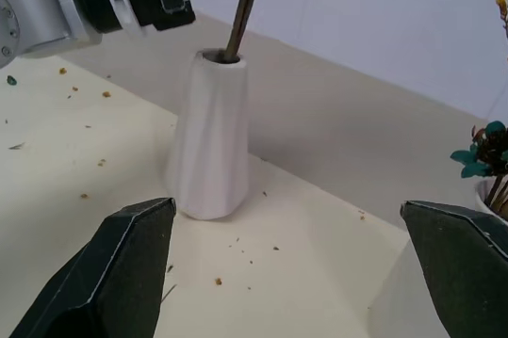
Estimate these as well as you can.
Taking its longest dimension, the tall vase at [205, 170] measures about 0.150 m.
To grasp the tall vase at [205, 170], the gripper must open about 0.061 m.
